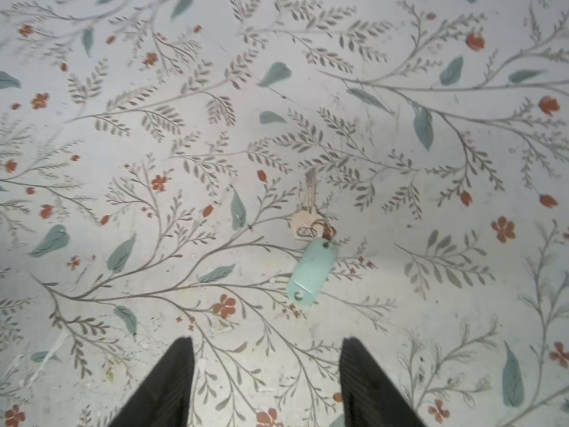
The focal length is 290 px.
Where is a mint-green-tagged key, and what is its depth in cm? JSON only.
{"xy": [313, 271], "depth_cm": 21.2}
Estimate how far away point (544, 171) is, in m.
0.220
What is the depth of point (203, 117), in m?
0.254
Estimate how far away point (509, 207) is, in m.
0.216
